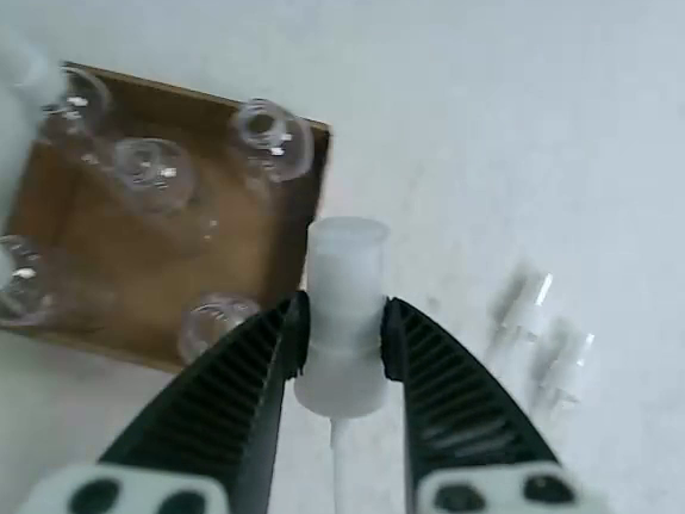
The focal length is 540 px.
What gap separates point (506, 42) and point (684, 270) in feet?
0.661

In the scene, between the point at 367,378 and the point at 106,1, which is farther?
the point at 106,1

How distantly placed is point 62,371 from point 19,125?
0.518 ft

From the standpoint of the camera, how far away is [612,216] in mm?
363

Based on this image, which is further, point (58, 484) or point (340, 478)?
point (340, 478)

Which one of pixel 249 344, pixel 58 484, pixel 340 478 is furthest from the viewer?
pixel 340 478

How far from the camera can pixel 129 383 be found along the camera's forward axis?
322 millimetres

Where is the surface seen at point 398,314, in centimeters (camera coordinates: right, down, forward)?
(1.4, 1.4, 13.2)

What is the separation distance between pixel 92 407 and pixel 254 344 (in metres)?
0.246

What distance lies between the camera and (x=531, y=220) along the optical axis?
36.0 centimetres

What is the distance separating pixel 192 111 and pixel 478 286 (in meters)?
0.210

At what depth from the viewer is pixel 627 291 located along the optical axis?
13.85 inches

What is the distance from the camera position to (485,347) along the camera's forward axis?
339mm

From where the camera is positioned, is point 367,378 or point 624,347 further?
point 624,347

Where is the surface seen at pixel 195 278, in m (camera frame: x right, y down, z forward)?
(-0.091, 0.013, 0.340)

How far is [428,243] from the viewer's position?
352 millimetres

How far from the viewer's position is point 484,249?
35.4 centimetres

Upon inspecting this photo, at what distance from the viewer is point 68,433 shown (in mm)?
315

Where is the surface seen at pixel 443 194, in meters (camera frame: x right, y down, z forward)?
(0.068, -0.042, 0.360)

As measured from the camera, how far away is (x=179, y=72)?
0.366m

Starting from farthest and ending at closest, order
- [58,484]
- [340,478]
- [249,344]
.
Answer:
[340,478] → [249,344] → [58,484]

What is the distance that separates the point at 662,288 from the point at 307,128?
0.849ft

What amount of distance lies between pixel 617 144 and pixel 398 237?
17.4 cm
